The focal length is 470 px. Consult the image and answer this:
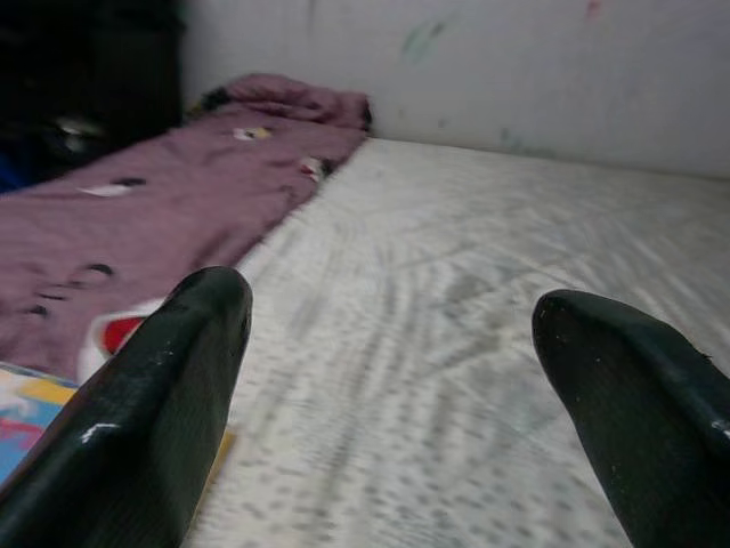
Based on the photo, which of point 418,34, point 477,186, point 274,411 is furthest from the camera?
point 418,34

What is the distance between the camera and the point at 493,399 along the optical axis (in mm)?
401

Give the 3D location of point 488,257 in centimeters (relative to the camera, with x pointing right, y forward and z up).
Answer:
(17.2, 66.9, 2.3)

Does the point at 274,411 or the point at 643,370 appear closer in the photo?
the point at 643,370

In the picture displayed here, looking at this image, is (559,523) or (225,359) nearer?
(225,359)

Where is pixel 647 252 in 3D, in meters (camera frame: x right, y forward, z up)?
(0.443, 0.736, 0.033)

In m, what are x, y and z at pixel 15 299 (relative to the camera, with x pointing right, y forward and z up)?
(-0.328, 0.429, -0.024)

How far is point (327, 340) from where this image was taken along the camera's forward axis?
45.8 cm

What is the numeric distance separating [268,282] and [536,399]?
1.052 ft

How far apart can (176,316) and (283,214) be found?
682 millimetres

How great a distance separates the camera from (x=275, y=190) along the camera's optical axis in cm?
79.8

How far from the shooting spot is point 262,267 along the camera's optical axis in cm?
58.6

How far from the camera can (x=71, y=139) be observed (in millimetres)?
1125

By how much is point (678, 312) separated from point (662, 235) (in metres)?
0.304

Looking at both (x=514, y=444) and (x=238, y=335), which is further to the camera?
(x=514, y=444)

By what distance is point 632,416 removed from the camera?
0.228 ft

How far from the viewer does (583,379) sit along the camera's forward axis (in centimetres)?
8.4

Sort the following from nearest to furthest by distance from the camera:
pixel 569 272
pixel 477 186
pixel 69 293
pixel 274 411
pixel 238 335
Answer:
pixel 238 335 → pixel 274 411 → pixel 69 293 → pixel 569 272 → pixel 477 186

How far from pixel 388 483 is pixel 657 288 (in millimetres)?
501

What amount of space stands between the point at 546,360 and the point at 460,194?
2.786ft

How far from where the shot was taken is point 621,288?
613 millimetres

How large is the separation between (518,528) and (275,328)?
0.279 metres

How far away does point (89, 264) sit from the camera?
511 mm
